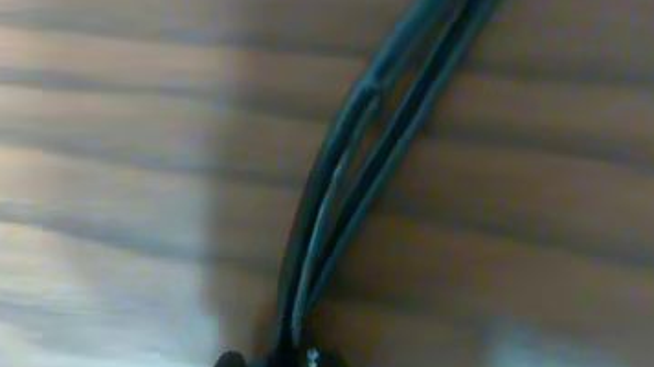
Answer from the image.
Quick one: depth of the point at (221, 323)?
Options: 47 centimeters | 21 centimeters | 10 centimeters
10 centimeters
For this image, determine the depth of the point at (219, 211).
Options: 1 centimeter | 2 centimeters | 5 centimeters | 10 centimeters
10 centimeters
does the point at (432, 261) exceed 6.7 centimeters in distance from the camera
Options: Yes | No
Yes
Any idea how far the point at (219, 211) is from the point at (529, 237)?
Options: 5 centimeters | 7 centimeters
5 centimeters
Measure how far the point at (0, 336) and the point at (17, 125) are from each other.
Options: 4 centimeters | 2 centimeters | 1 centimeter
4 centimeters
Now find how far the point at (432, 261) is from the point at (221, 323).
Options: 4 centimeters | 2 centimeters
4 centimeters
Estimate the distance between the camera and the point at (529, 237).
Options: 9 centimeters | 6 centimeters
9 centimeters
